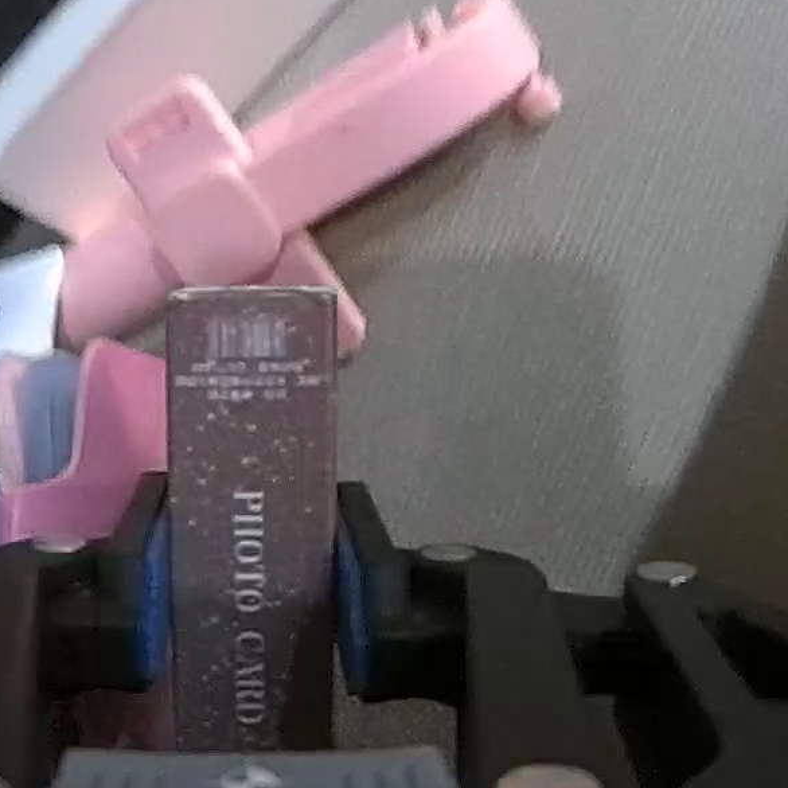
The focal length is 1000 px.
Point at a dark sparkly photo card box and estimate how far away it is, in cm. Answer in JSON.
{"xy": [254, 503], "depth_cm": 11.8}
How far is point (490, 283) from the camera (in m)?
0.234
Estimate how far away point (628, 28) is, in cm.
23.9
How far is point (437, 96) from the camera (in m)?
0.210
